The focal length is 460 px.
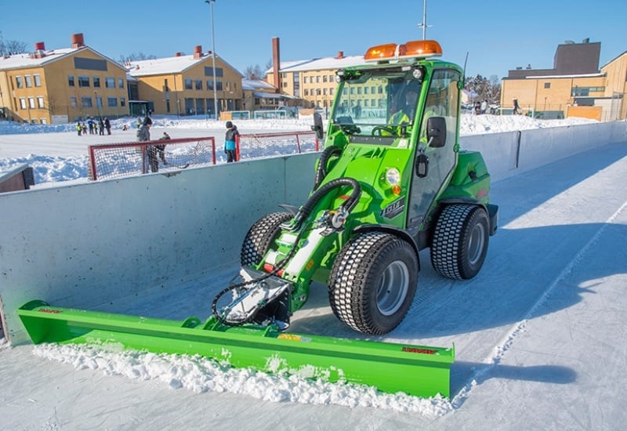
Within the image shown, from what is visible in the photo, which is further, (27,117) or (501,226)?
(27,117)

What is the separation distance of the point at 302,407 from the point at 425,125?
2804 mm

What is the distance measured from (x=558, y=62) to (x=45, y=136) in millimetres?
62136

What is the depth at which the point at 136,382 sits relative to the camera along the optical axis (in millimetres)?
3246

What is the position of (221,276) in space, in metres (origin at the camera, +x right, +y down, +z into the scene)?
(-1.06, 0.70, 5.31)

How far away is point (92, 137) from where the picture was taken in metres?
28.2

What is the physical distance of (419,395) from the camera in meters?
3.03

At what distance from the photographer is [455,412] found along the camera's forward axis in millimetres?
2945

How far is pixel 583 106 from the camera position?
1512 inches

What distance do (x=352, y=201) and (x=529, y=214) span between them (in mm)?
5409

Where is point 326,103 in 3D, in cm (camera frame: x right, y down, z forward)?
(206, -1781, 7381)

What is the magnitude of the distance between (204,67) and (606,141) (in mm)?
53004

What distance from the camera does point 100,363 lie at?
3414mm

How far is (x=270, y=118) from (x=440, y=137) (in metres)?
41.2

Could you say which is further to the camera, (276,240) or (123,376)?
(276,240)

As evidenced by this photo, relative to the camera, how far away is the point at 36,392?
3.16 m

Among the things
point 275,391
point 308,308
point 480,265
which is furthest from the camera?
point 480,265

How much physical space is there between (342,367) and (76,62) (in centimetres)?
5844

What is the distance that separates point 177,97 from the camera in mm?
61344

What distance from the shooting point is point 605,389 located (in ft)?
10.5

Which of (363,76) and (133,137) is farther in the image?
(133,137)

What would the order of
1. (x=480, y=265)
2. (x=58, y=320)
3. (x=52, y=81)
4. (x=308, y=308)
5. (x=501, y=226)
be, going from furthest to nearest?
(x=52, y=81) > (x=501, y=226) > (x=480, y=265) > (x=308, y=308) > (x=58, y=320)

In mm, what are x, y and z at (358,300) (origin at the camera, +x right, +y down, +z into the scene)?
(349, 659, 3588)
